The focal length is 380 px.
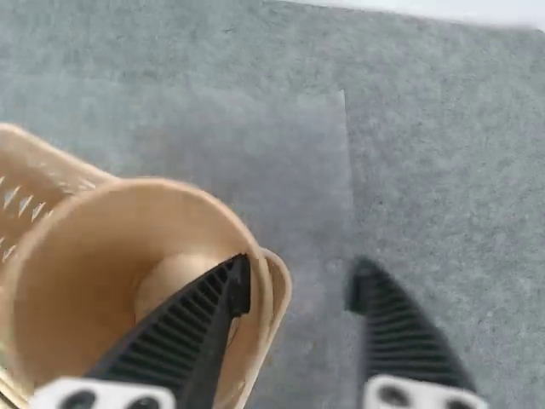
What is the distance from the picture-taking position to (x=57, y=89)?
1.096 ft

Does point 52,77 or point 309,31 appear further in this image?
point 309,31

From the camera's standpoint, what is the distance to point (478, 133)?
1.388 ft

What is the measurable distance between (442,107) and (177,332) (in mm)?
410

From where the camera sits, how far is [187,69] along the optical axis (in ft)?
1.21

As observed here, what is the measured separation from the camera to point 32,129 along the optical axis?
0.32m

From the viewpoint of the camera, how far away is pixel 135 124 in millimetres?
341

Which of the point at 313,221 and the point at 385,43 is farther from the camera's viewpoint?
the point at 385,43

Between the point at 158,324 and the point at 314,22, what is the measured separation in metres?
0.40

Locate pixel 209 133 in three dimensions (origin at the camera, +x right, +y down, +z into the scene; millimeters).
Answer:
(-66, -66, 354)

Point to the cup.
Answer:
(119, 255)

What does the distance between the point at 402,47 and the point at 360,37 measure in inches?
1.98

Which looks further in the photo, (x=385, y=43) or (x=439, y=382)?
(x=385, y=43)

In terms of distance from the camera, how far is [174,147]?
34.3cm

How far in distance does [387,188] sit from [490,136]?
147 mm

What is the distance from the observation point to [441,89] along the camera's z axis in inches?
16.92

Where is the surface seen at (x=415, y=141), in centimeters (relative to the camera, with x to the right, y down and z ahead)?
(14.0, -6.6, 40.2)

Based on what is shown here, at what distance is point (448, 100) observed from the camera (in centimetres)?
42.7
